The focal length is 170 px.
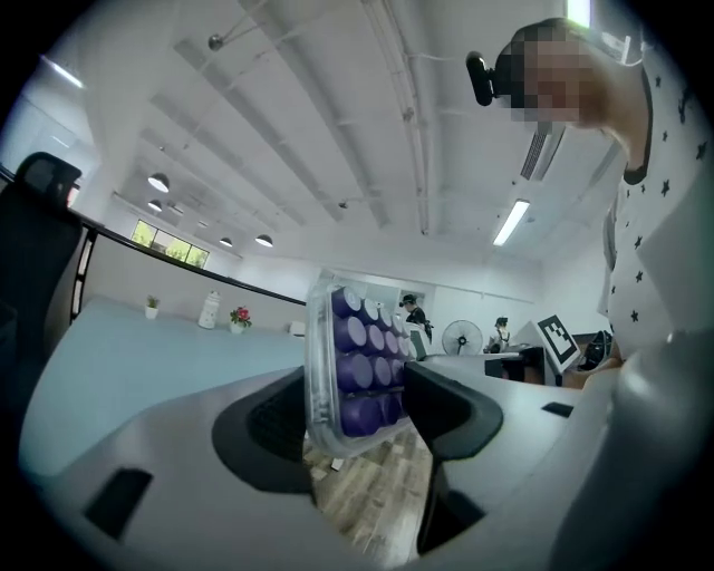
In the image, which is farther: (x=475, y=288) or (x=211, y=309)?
(x=475, y=288)

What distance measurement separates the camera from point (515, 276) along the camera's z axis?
2.98 meters

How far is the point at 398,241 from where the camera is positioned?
4286 mm

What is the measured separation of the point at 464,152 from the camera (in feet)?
6.04

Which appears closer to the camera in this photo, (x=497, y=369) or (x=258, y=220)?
(x=497, y=369)

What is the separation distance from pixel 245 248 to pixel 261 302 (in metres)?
6.88

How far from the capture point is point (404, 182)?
2934mm

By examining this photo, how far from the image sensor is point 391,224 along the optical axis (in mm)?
4489

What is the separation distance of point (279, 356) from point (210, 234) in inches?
275.14

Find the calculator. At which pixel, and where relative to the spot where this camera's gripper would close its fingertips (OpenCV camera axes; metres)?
[363,375], offset (-0.005, 0.002, -0.016)

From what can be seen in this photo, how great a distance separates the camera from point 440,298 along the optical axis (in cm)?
357.0

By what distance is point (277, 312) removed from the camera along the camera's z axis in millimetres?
1188

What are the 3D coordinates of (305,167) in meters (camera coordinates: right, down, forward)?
(-1.185, -2.575, 3.234)

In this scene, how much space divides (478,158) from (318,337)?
3122mm

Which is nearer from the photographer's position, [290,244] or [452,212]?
[452,212]

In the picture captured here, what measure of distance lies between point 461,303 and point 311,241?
184.28 inches

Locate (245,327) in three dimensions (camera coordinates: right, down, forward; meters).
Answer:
(-0.589, 0.232, 0.774)

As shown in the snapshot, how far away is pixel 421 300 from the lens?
12.476 ft
